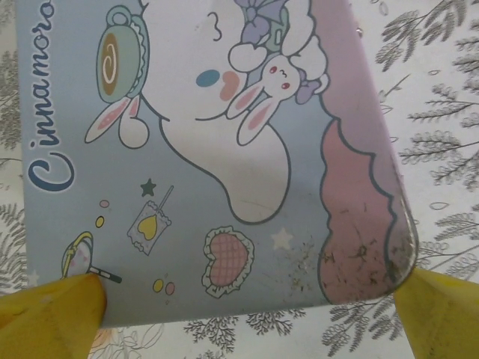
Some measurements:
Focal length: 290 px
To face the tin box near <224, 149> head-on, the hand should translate one centimetre left and four centimetres up.
